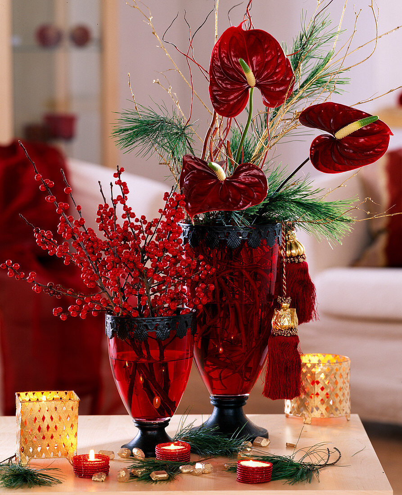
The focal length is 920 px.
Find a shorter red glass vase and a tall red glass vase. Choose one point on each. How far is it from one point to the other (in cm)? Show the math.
Shorter red glass vase: at (150, 370), depth ≈ 119.0 cm
Tall red glass vase: at (234, 316), depth ≈ 126.5 cm
Offset across the image ≈ 12.8 cm
Depth offset = 126.5 - 119.0 = 7.5 cm
Total distance = √(offset across the image² + depth offset²) = √(12.8² + 7.5²) = 14.8 cm
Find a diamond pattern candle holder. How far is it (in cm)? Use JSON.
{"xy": [46, 425], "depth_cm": 121.5}
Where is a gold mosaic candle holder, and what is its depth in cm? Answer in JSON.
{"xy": [322, 388], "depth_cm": 138.9}
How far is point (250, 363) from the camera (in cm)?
128.7
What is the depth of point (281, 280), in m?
1.303
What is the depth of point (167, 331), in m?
1.186
